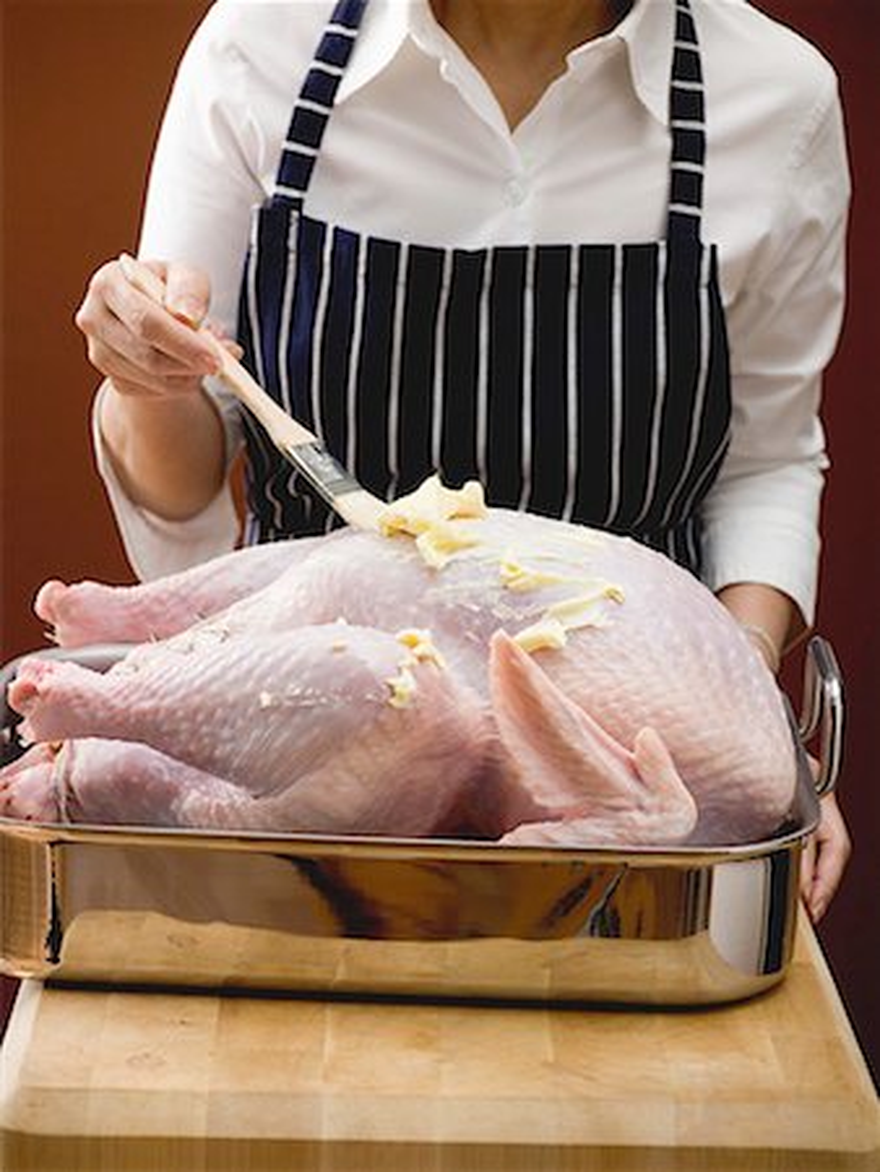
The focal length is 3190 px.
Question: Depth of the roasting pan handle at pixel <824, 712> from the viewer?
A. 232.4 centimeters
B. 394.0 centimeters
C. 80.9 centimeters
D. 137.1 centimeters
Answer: A.

